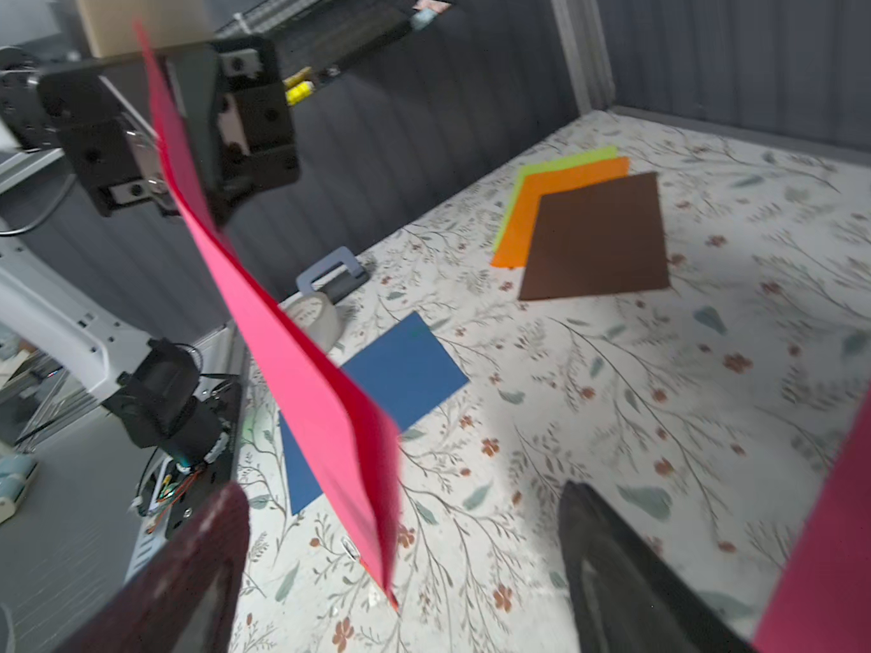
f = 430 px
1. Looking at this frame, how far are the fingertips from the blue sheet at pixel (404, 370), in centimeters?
39.9 centimeters.
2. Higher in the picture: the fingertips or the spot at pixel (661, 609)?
The fingertips.
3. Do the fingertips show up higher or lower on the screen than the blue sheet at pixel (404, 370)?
Lower.
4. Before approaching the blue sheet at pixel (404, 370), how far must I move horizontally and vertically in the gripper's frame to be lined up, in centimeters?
Left 0.8 centimeters, down 23.1 centimeters.
